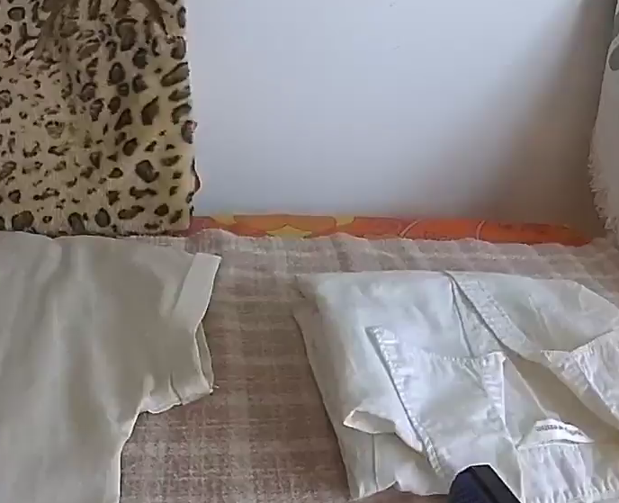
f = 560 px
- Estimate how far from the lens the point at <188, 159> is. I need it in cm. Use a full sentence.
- In this image, the depth of the point at <188, 159> is roughly 55.4 cm.
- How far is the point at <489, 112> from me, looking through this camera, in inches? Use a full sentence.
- Relative to the camera, the point at <489, 112> sits at a depth of 26.9 in.
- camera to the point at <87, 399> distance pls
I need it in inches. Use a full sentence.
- From the lens, the point at <87, 399> is about 12.3 in away.
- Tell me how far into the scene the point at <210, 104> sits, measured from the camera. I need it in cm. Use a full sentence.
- In this image, the depth of the point at <210, 104> is roughly 60.7 cm.
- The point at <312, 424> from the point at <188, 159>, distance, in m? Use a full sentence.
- Between the point at <312, 424> and the point at <188, 159>, the distance is 0.331 m.
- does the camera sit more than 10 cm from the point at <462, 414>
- yes
